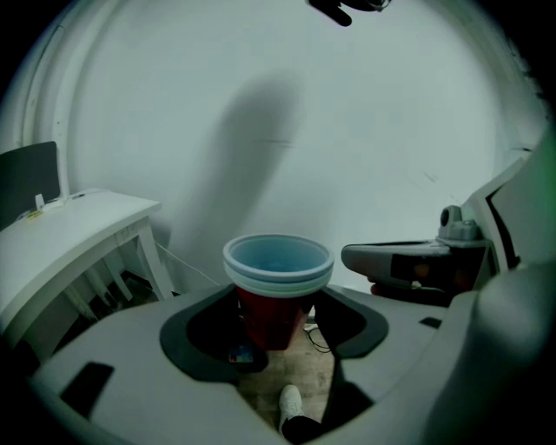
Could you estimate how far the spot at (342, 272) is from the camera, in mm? 573mm
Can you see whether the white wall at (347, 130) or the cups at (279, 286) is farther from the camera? the white wall
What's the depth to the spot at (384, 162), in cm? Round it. 37cm
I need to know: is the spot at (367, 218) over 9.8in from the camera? yes
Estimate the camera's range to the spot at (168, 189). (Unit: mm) 415mm
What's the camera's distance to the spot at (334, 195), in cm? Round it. 42cm
